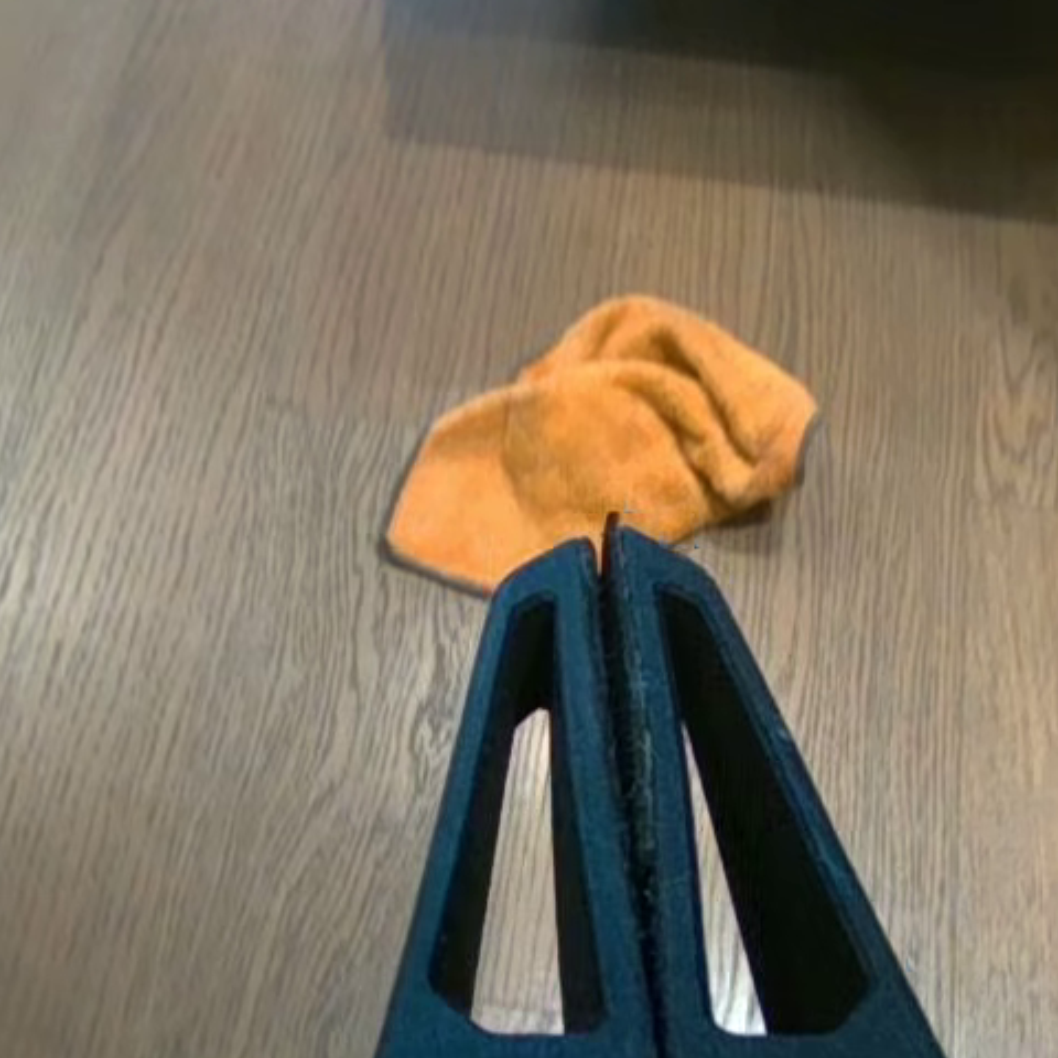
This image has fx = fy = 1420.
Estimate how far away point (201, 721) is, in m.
0.70
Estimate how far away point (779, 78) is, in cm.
85.2
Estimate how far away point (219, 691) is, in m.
0.71
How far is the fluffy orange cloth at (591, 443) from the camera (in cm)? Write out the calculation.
Actual size ≈ 21.9 cm
Edges: (387, 536), (773, 362)
Size in pixels = √((773 - 387)² + (536 - 362)²) = 423 px
Distance from the camera = focal length · actual size / size in pixels = 1420 · 21.9 / 423 = 73.5 cm
